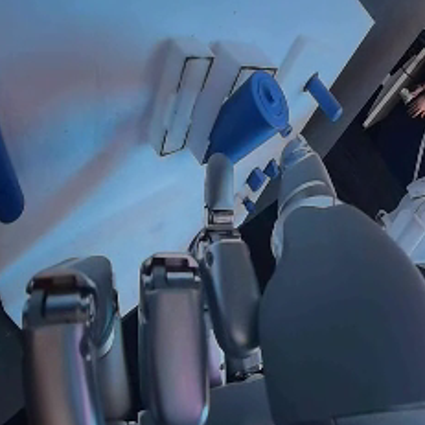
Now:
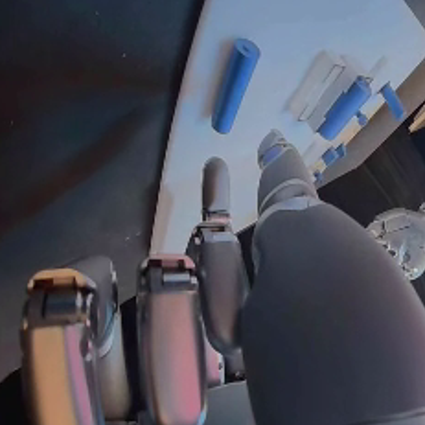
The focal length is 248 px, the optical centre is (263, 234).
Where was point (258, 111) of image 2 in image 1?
[95, 158]
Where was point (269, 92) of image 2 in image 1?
[98, 128]
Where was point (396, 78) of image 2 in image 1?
[327, 69]
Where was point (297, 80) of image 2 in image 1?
[144, 97]
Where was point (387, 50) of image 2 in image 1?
[302, 29]
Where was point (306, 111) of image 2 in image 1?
[174, 138]
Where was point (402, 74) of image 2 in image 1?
[336, 64]
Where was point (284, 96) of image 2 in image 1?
[132, 126]
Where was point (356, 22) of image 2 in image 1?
out of view
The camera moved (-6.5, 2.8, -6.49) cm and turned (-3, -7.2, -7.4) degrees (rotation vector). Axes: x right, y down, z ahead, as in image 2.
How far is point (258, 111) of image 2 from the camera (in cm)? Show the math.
Match in image 1: (95, 158)
Lens distortion: too large to triangulate
Estimated depth ~ 18.4 cm
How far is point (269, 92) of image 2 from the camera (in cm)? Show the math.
Match in image 1: (98, 128)
Lens distortion: too large to triangulate
Estimated depth ~ 17.2 cm
